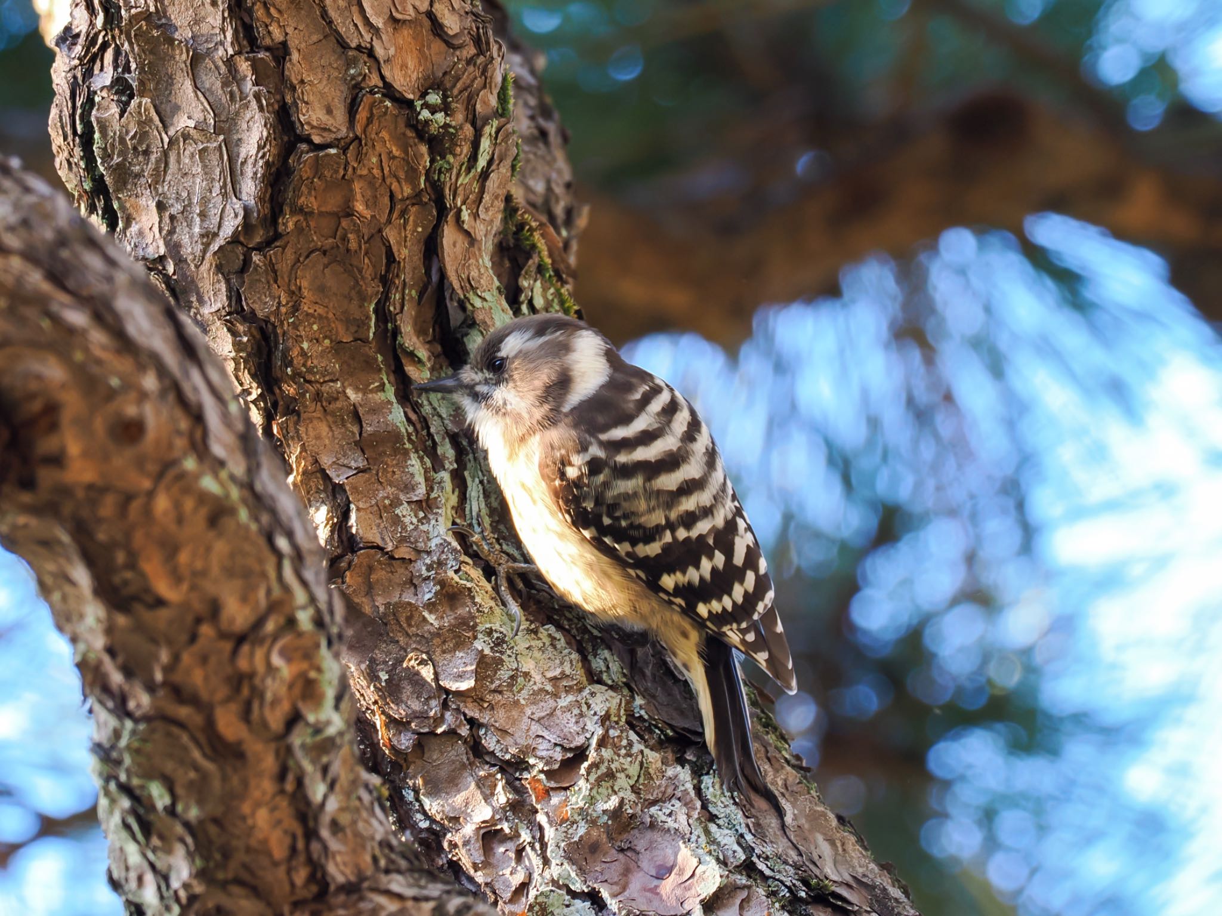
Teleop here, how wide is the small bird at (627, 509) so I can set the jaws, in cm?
About 5.1 centimetres across.
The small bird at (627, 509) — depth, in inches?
Somewhere near 12.6 inches.
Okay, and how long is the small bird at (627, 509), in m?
Roughly 0.130 metres.
